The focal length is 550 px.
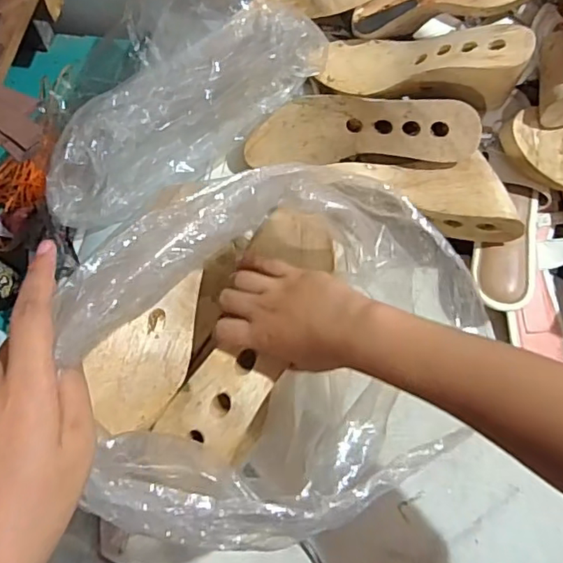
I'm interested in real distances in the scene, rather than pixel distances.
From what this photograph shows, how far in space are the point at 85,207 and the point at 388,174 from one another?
311 millimetres

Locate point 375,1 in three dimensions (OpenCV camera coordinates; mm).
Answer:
(103, -309, 556)

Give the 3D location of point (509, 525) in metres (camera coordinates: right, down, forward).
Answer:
(0.192, 0.197, 0.521)

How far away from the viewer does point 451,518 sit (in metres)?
0.52

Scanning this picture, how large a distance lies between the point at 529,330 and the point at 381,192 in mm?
262

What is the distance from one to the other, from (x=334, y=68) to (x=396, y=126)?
0.13m

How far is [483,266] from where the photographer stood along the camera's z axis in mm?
538

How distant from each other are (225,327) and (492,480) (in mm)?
280

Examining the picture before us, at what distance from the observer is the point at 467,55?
507mm

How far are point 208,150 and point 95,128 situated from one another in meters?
0.12

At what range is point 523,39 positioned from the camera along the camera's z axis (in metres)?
0.48

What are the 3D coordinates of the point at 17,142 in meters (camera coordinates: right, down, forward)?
(-0.287, -0.154, 0.564)

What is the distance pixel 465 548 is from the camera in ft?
1.69

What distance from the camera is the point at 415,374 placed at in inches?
13.90

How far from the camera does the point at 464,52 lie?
0.51 meters

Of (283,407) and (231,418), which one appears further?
(283,407)

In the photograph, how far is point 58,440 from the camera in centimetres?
25.0

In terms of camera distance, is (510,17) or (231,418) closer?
(231,418)

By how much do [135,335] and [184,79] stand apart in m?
0.26

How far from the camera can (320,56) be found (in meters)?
0.54
